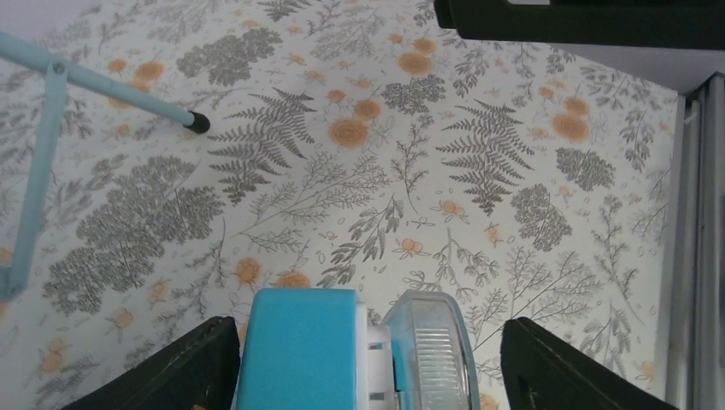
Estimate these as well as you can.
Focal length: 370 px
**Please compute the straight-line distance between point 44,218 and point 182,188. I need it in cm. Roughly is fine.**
11 centimeters.

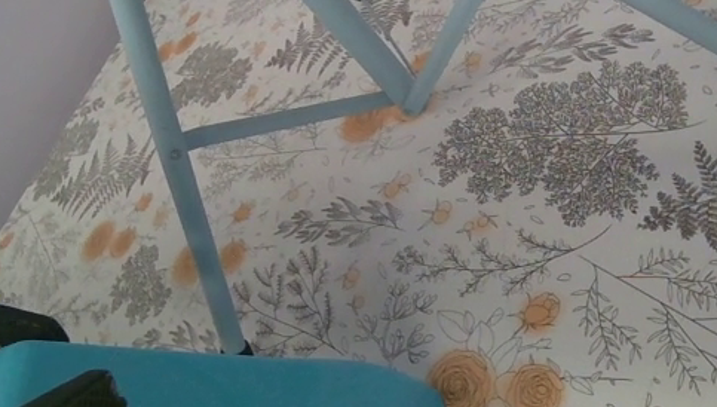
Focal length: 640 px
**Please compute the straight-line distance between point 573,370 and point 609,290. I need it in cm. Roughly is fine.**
4 centimeters.

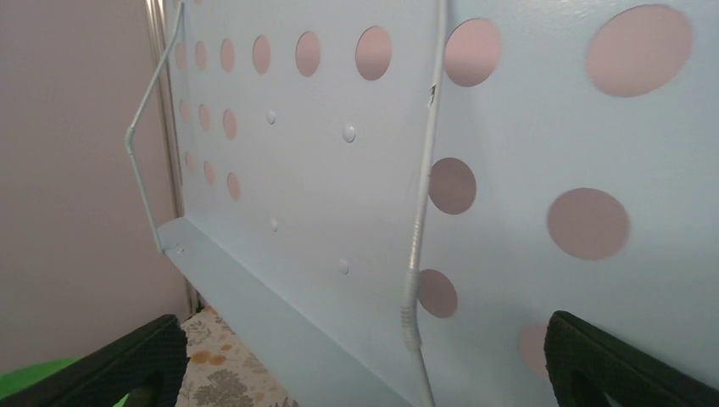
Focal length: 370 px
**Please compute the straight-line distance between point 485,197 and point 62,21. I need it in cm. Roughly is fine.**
77 centimeters.

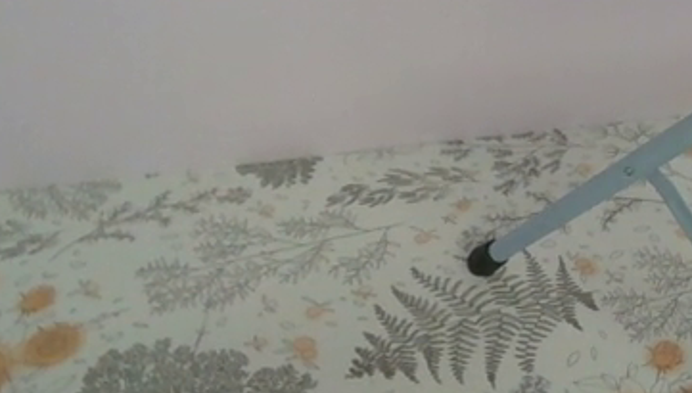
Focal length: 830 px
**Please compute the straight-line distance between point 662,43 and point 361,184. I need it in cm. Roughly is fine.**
24 centimeters.

